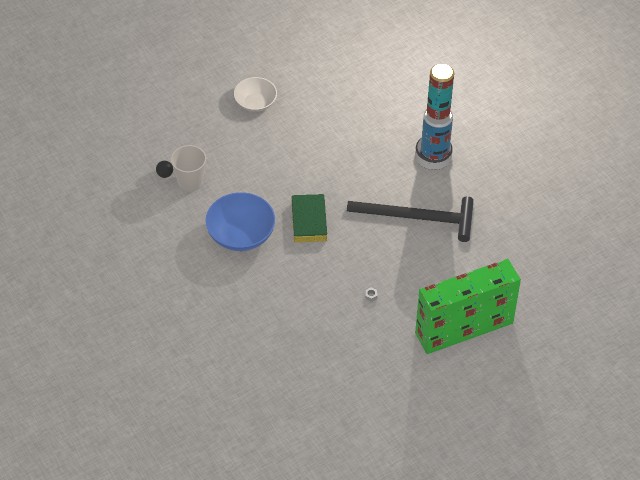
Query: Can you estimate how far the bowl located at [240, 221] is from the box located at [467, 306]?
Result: Around 2 ft
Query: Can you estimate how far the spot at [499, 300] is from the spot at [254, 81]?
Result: Around 3 ft
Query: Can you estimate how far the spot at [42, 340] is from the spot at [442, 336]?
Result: Around 3 ft
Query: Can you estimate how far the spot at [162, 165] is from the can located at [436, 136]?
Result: Around 2 ft
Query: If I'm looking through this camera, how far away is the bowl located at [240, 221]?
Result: Around 13 ft
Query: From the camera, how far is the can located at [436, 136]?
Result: Around 13 ft
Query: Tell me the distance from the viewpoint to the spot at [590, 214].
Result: Around 13 ft
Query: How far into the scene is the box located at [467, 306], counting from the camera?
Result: Around 12 ft
